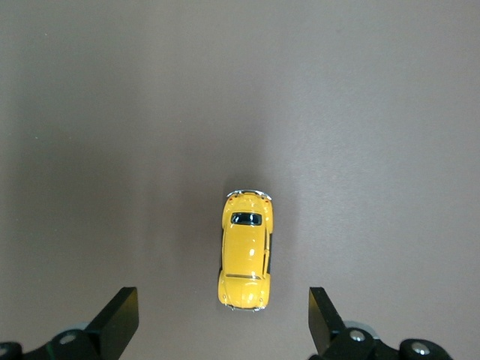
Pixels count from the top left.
[request] How much approach distance remains between the fingertips and the yellow beetle car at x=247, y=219? (Unit: mm)
[reply] 87 millimeters
[request] How far should you strafe to line up with the yellow beetle car? (Unit: mm)
[reply] right: 15 millimeters
